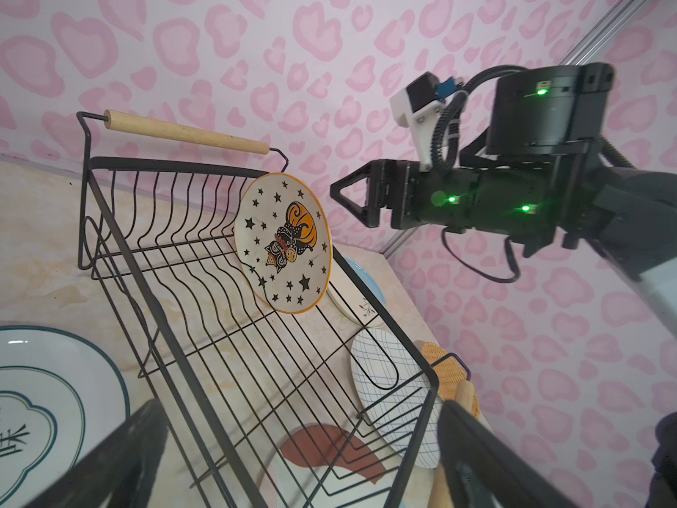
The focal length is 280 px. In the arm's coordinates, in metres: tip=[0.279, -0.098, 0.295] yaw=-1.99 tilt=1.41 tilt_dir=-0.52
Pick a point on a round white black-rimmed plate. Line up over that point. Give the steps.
Round white black-rimmed plate: at (17, 397)
Going straight down, the gripper lands: below the picture
Error right in the picture ≈ -0.136 m
Error up in the picture ≈ 0.096 m
Picture right, in the arm's axes = (cos(yaw), sin(yaw)) = (cos(-1.99), sin(-1.99)) = (-0.407, -0.913)
Picture up, in the arm's axes = (-sin(yaw), cos(yaw)) = (0.913, -0.407)
Move = error right · picture right + error up · picture up = -0.136 · (-0.407, -0.913) + 0.096 · (0.913, -0.407) = (0.143, 0.085) m
Goal = tip + move = (0.279, -0.098) + (0.143, 0.085) = (0.422, -0.013) m
Distance to move = √(0.143² + 0.085²) = 0.166 m
Lined up already (within 0.02 m)? 0.166 ≥ 0.02, so no
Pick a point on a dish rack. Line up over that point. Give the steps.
Dish rack: at (175, 343)
Going straight down, the gripper lands: below the picture
Error right in the picture ≈ -0.031 m
Error up in the picture ≈ 0.100 m
Picture right, in the arm's axes = (cos(yaw), sin(yaw)) = (cos(-1.99), sin(-1.99)) = (-0.407, -0.913)
Picture up, in the arm's axes = (-sin(yaw), cos(yaw)) = (0.913, -0.407)
Move = error right · picture right + error up · picture up = -0.031 · (-0.407, -0.913) + 0.100 · (0.913, -0.407) = (0.104, -0.012) m
Goal = tip + move = (0.279, -0.098) + (0.104, -0.012) = (0.383, -0.110) m
Distance to move = √(0.104² + (-0.012)²) = 0.105 m
Lined up already (within 0.02 m)? 0.105 ≥ 0.02, so no
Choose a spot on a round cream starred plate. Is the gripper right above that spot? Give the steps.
Round cream starred plate: at (279, 226)
Going straight down, the gripper lands: below the picture
Error right in the picture ≈ 0.062 m
Error up in the picture ≈ 0.366 m
Picture right, in the arm's axes = (cos(yaw), sin(yaw)) = (cos(-1.99), sin(-1.99)) = (-0.407, -0.913)
Picture up, in the arm's axes = (-sin(yaw), cos(yaw)) = (0.913, -0.407)
Move = error right · picture right + error up · picture up = 0.062 · (-0.407, -0.913) + 0.366 · (0.913, -0.407) = (0.309, -0.206) m
Goal = tip + move = (0.279, -0.098) + (0.309, -0.206) = (0.588, -0.304) m
Distance to move = √(0.309² + (-0.206)²) = 0.371 m
Lined up (within 0.02 m)? 0.371 ≥ 0.02, so no
